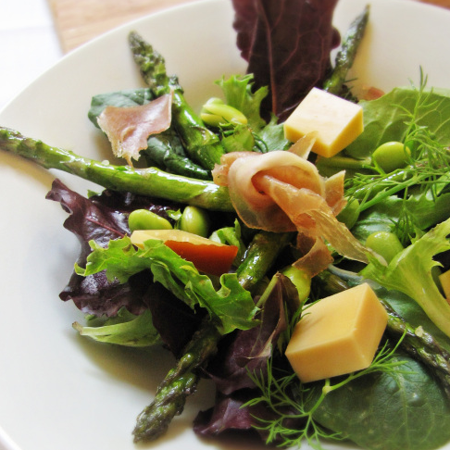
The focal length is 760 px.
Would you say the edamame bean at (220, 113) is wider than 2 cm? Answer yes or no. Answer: no
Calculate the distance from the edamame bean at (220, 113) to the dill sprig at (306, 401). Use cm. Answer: 11.2 cm
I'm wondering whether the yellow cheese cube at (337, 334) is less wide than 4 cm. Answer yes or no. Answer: yes
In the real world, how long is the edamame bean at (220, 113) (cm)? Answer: 1.6 cm
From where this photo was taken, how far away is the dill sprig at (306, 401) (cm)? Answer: 21.5 cm
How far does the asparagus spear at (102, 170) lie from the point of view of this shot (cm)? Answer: 25.2 cm
